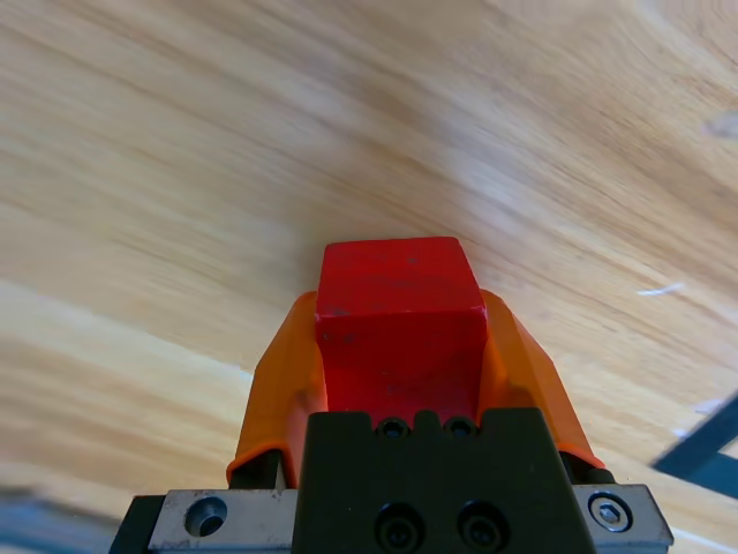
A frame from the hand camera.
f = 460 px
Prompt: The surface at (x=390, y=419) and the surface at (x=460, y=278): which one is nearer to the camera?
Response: The surface at (x=390, y=419).

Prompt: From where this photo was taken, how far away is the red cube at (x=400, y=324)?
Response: 107 mm.

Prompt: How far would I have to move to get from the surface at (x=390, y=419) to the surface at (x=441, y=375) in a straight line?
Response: 36 mm.

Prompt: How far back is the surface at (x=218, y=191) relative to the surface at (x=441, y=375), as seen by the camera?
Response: 23 mm.

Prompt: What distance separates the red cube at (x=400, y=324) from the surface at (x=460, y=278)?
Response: 22 mm.

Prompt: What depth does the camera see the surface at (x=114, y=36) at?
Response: 119 mm.

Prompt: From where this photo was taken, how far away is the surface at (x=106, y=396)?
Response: 177 mm.

